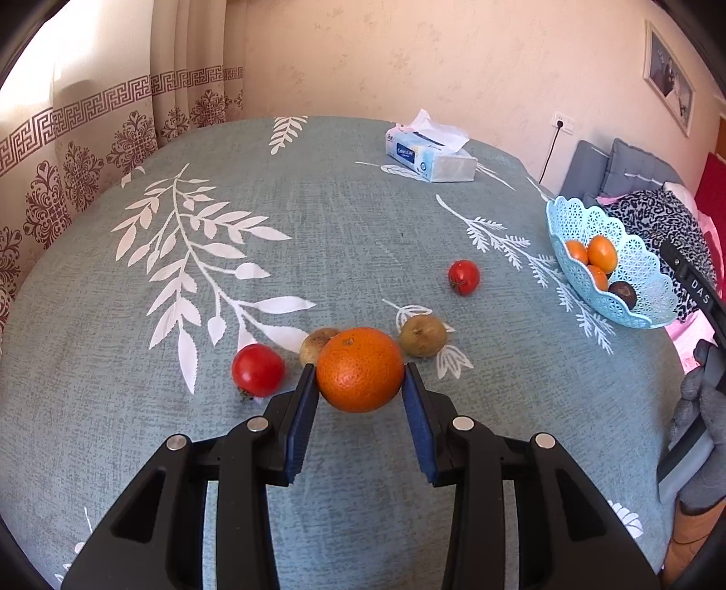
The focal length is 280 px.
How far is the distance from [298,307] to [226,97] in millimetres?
1088

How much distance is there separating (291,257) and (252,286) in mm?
43

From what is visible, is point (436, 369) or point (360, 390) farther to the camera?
point (436, 369)

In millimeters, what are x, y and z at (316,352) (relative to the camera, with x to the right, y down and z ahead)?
(-23, 28, 144)

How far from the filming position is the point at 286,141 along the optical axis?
0.408 m

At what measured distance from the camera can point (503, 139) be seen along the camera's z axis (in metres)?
1.066

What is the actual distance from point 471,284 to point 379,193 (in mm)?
167

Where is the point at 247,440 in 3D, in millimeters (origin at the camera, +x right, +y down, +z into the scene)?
(-31, 39, 66)

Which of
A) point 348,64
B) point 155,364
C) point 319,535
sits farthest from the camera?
point 348,64

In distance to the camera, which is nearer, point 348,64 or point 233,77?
point 233,77

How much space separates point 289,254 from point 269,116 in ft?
3.468

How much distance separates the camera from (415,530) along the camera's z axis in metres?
0.098

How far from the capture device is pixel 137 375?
0.131 m

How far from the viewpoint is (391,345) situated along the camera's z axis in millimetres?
114

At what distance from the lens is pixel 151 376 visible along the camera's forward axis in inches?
5.28

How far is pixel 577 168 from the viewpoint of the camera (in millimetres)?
1089

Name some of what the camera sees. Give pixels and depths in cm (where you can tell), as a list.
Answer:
- red tomato (258, 370): 13.0 cm
- teal leaf-print tablecloth (317, 218): 26.6 cm
- basket (645, 291)
- tissue box (431, 157): 33.1 cm

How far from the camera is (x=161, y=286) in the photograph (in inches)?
7.24
